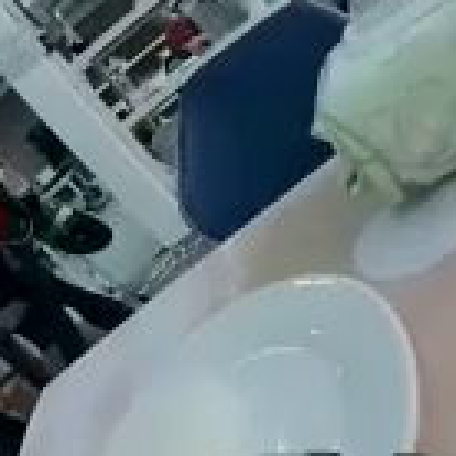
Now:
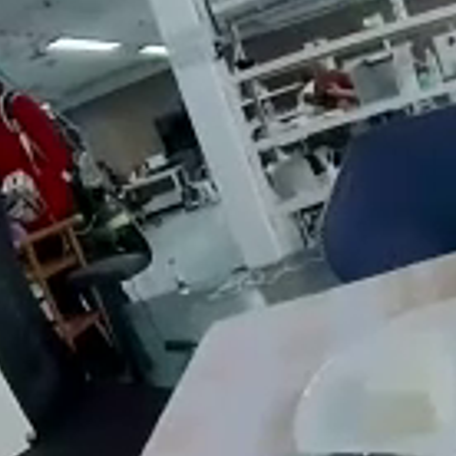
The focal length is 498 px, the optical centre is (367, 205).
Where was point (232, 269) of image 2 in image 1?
[154, 254]
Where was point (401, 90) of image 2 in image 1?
[248, 13]
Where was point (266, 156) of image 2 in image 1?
[141, 131]
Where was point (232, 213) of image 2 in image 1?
[131, 199]
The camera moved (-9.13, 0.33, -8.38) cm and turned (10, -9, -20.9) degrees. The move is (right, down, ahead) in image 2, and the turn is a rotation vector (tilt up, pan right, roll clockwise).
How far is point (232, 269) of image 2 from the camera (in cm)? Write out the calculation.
In image 1: (154, 254)
Lens distortion: too large to triangulate
Estimated depth ~ 311.8 cm
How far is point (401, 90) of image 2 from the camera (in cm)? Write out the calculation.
In image 1: (248, 13)
Lens distortion: too large to triangulate
Estimated depth ~ 277.0 cm
